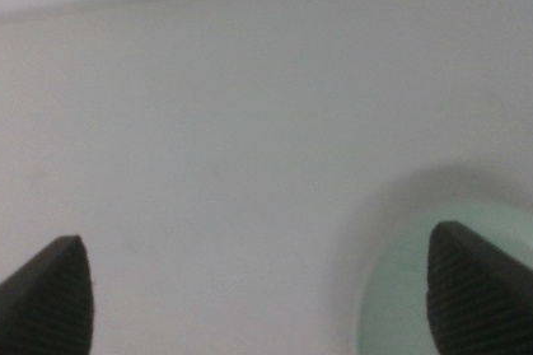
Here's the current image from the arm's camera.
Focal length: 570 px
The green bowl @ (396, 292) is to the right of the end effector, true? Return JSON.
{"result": true}
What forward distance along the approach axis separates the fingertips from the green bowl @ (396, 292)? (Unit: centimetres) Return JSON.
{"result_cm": 19.3}
